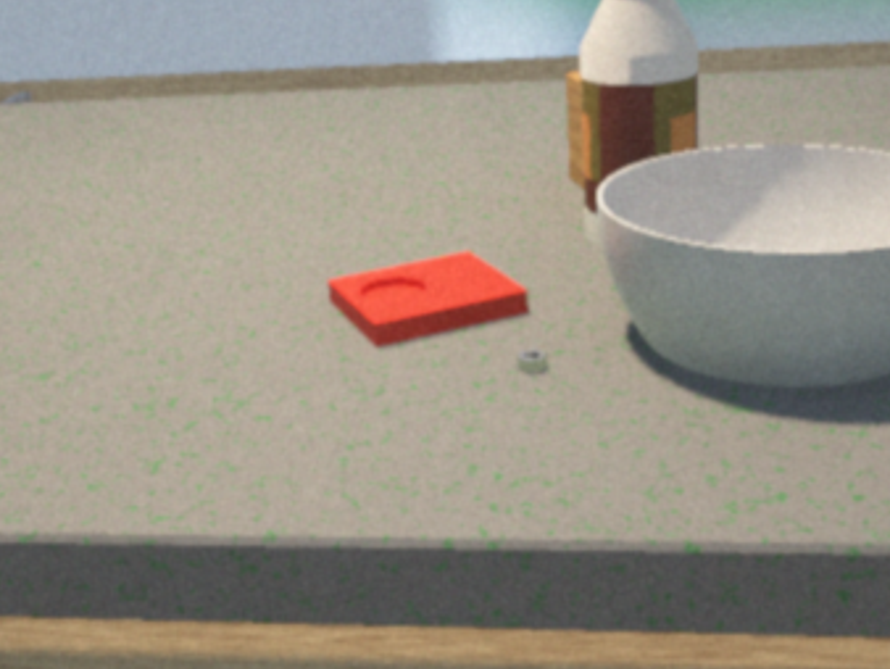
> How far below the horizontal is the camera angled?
23 deg
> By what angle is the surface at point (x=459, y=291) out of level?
1 deg
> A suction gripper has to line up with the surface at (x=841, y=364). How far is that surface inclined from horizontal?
63 deg
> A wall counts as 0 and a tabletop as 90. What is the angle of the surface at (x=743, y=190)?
10 deg
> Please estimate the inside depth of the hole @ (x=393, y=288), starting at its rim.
0.4 centimetres
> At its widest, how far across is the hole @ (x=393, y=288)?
2.8 centimetres
